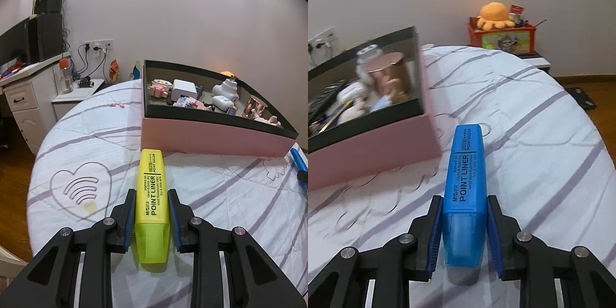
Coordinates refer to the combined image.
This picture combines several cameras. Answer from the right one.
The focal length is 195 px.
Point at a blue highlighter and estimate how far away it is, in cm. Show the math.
Position in the image: (464, 177)
Edges: (444, 195), (486, 195)
Size in pixels = 486 - 444 = 42 px
Actual size ≈ 2.4 cm
Depth = focal length × actual size / size in pixels = 195 × 2.4 / 42 = 11.1 cm
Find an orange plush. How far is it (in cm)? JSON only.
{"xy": [495, 14], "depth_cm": 77.0}
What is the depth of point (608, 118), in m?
1.101
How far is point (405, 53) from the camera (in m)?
0.290
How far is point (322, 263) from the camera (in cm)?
11.1
